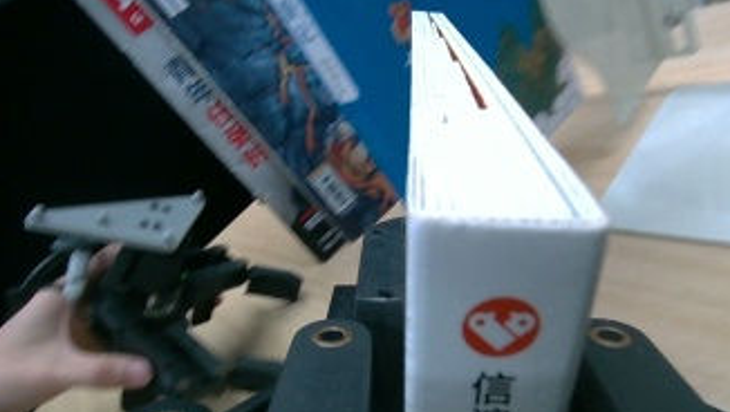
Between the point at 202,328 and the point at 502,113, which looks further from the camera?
the point at 202,328

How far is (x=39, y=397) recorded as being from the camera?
0.954ft

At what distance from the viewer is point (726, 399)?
0.164 meters

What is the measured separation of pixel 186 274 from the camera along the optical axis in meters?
0.337

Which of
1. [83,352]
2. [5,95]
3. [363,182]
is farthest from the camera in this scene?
[5,95]

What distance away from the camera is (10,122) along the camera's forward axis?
1.080 meters

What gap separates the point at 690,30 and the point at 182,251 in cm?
35.1

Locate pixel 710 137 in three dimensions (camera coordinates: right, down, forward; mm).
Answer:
(198, -39, 265)

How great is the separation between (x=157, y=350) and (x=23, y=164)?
3.382 ft

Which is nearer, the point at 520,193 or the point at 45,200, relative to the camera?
the point at 520,193

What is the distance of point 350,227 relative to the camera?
401 mm

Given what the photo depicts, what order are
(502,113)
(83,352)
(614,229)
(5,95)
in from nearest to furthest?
1. (502,113)
2. (614,229)
3. (83,352)
4. (5,95)

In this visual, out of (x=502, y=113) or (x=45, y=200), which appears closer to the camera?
(x=502, y=113)

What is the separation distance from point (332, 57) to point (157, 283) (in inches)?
6.80

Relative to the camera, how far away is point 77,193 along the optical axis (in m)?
1.152

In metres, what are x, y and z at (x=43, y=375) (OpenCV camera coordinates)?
(-0.181, 0.096, 0.284)

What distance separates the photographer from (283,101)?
0.379 meters

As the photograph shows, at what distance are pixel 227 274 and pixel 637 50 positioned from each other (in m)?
0.308

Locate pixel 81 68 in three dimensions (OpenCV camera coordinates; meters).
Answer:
(-0.621, -0.302, 1.132)

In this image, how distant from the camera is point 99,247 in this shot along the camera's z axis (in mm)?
298

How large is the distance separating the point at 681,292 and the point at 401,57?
0.187 m

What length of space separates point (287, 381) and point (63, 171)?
4.140ft

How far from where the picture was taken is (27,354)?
0.948 ft
